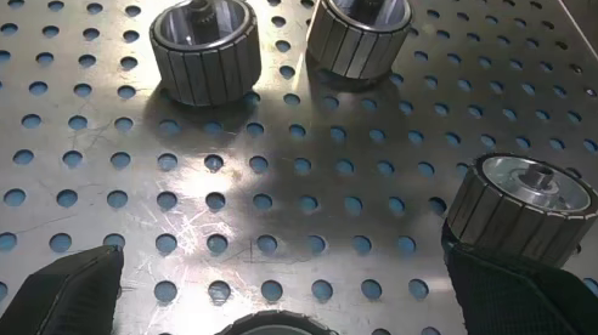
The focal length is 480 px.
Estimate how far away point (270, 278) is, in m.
0.136
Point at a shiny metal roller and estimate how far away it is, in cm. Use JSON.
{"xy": [361, 21], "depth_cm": 17.3}
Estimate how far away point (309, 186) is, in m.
0.154
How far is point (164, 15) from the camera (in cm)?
15.4
